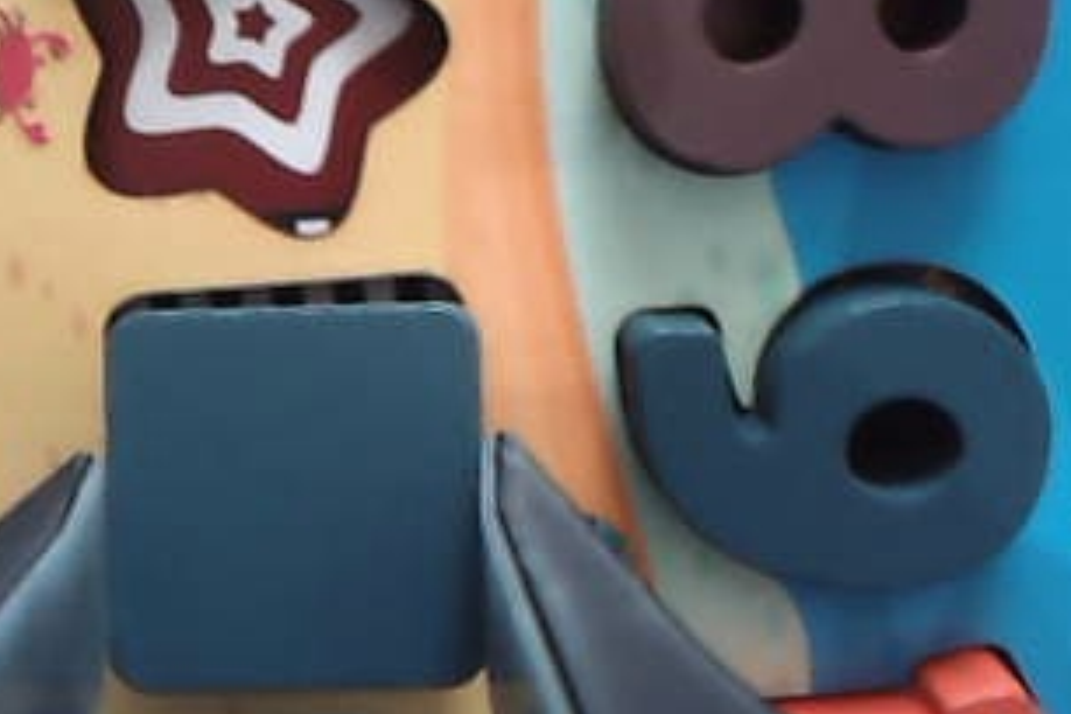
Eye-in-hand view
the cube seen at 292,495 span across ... 3.1 cm
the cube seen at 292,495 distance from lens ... 13.1 cm
